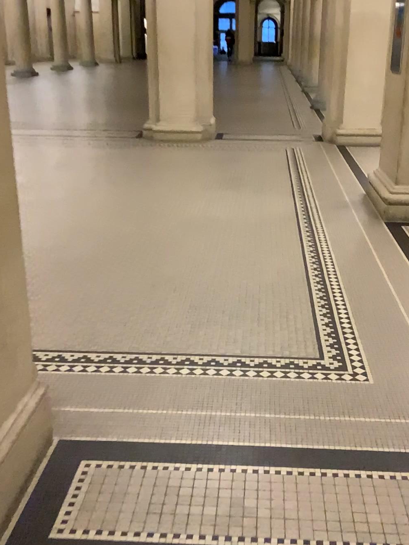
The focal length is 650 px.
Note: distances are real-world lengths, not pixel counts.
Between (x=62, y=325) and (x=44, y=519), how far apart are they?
4.81 feet

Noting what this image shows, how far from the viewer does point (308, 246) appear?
15.2ft

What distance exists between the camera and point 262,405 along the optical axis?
8.96ft

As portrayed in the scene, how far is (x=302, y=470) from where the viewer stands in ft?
7.62

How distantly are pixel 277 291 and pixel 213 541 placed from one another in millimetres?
2024

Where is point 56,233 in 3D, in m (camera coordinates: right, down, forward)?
(-1.11, -0.29, 4.93)

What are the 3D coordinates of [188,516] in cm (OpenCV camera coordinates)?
(-5, 78, 212)

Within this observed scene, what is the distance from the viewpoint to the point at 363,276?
4.08 meters

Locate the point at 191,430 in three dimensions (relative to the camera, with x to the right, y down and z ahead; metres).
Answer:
(-0.05, 0.61, 2.57)

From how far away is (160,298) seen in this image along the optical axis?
3.81 meters

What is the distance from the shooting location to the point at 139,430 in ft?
8.44

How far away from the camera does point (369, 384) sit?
288 centimetres

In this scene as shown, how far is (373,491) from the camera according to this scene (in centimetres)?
221

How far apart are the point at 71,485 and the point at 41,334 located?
1.23m

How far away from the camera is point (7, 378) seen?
7.09 feet
